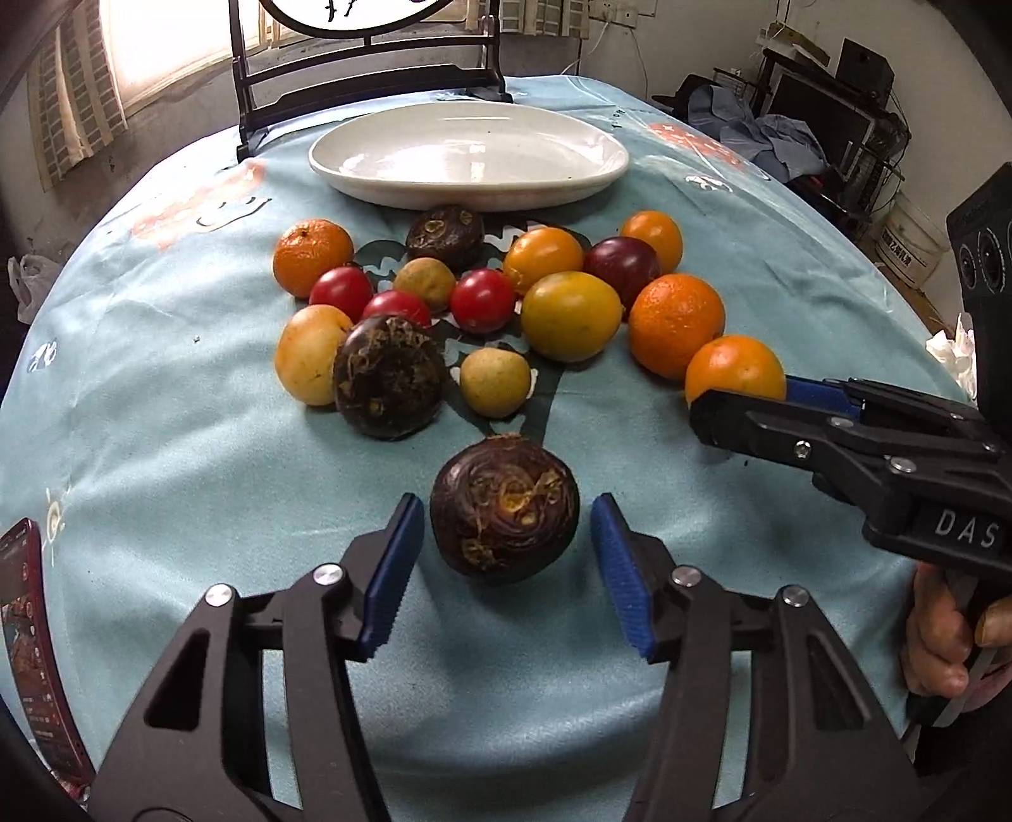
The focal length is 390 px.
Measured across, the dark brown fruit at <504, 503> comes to 4.3 cm.
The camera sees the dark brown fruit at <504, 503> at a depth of 10.4 cm.
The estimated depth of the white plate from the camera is 28.6 cm.
